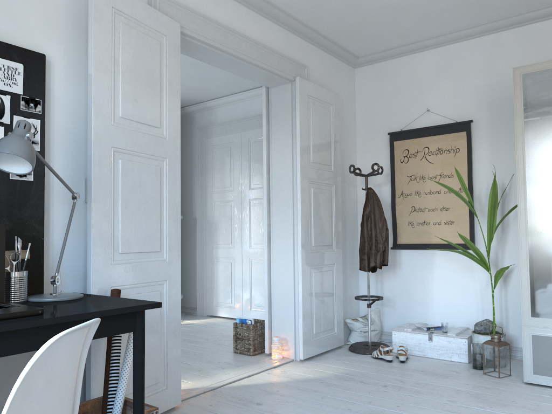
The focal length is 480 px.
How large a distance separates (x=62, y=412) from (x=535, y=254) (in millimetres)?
5833

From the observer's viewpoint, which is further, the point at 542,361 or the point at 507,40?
the point at 507,40

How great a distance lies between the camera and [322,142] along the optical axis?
422 centimetres

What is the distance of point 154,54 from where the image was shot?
2765 mm

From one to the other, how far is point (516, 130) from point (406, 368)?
191cm

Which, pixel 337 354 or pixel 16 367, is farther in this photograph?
pixel 337 354

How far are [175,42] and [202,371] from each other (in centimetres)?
236

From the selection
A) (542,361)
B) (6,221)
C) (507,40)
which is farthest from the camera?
(507,40)

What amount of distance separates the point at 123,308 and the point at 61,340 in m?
0.77

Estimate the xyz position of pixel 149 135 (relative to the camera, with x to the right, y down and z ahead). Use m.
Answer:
(-0.72, -0.46, 2.70)

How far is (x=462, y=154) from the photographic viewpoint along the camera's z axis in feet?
13.9

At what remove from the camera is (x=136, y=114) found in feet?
8.60

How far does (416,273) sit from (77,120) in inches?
128

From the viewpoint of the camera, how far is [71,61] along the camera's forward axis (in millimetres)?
2474

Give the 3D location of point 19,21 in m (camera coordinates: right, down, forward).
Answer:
(-1.22, -0.92, 2.27)

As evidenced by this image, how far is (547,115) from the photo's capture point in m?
5.81

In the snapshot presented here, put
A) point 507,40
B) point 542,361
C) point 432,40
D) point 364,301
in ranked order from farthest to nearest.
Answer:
point 364,301 → point 432,40 → point 507,40 → point 542,361

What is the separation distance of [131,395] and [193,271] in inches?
156

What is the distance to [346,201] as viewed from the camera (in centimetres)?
470

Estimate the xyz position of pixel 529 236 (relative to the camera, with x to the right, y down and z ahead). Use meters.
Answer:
(3.18, 0.27, 6.01)

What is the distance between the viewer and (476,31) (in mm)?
4144

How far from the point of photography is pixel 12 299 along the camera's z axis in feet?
6.23

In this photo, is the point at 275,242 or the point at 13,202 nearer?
the point at 13,202
